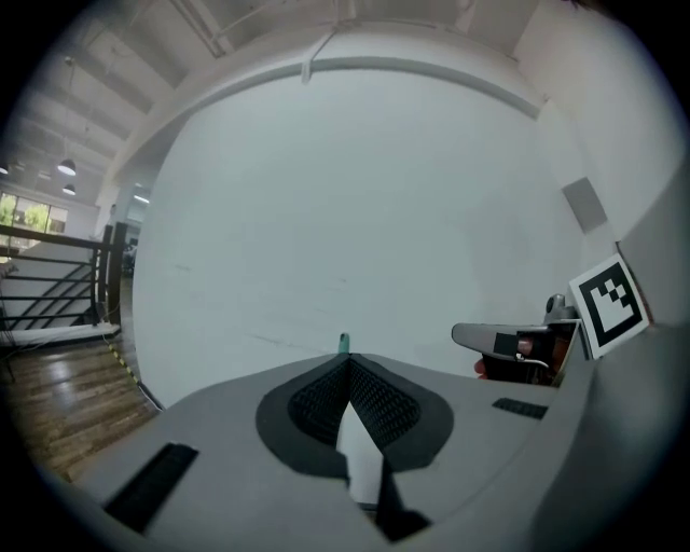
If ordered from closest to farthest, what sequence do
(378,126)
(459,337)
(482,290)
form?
(459,337), (482,290), (378,126)

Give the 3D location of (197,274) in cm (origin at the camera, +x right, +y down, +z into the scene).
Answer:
(-54.3, -0.2, 47.3)

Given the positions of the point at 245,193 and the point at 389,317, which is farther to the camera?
the point at 245,193

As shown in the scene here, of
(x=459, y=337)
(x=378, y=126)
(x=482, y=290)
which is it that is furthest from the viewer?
(x=378, y=126)

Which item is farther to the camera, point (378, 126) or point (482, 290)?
point (378, 126)

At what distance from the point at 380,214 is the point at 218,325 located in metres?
0.61

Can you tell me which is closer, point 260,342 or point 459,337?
point 459,337

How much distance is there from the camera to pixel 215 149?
0.51m

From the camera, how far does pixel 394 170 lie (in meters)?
0.41

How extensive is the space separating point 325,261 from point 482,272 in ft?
1.42

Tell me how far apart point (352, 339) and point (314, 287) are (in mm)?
165

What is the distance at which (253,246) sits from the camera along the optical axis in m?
0.45

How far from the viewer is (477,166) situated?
38.8 cm

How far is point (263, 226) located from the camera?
1.461 feet

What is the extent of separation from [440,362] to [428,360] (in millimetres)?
36

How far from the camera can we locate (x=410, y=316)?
38.6 centimetres

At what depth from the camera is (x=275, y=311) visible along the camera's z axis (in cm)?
42.7

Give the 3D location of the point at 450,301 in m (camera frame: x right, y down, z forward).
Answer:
(0.268, 0.068, 0.377)

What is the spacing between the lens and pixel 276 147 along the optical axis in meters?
0.46

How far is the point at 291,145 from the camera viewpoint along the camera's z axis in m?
0.45

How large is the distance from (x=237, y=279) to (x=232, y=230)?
0.549 ft

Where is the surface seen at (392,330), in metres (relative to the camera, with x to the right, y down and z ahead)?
(0.117, 0.140, 0.388)

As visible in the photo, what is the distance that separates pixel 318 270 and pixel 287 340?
21.4 cm
